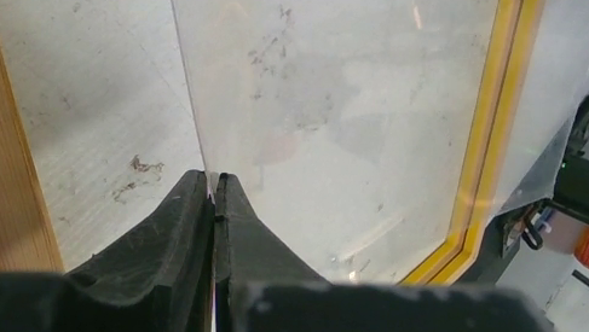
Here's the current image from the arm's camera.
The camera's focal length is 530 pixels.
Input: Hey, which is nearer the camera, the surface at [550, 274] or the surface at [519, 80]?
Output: The surface at [519, 80].
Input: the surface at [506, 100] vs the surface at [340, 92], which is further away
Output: The surface at [506, 100].
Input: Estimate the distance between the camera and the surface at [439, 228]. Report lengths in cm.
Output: 43 centimeters.
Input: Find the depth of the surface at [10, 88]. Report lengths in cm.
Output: 12 centimeters.
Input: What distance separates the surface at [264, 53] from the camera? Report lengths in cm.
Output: 20 centimeters.
